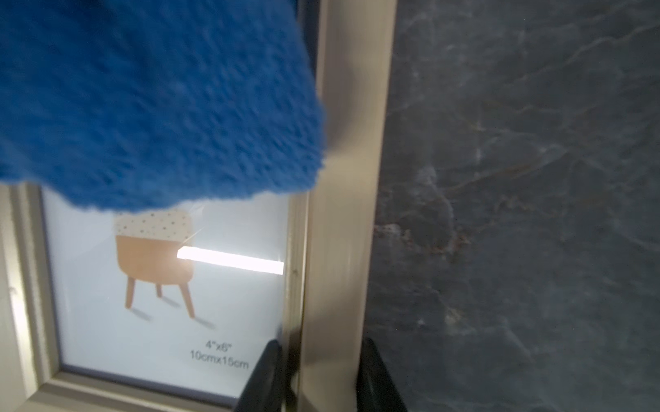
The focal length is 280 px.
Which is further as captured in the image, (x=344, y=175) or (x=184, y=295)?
(x=184, y=295)

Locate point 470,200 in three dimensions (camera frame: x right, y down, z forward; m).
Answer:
(0.043, -0.002, 0.088)

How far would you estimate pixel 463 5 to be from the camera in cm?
7.9

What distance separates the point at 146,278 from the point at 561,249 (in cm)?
13.8

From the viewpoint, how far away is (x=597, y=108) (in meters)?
0.08

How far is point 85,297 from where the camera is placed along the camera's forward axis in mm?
101

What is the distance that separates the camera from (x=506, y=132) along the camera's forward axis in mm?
84

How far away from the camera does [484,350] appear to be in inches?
3.75

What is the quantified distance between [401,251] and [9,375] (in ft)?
0.51

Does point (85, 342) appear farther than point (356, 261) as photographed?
Yes

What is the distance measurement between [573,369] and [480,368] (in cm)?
2.7

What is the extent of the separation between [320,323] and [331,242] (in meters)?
0.02

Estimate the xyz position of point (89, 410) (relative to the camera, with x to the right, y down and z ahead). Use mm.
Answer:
(-93, 73, 100)

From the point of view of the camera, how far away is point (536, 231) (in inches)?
3.45

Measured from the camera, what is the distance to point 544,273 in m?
0.09

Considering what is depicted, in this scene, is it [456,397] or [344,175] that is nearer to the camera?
[344,175]

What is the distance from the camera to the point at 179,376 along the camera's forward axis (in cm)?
10.3
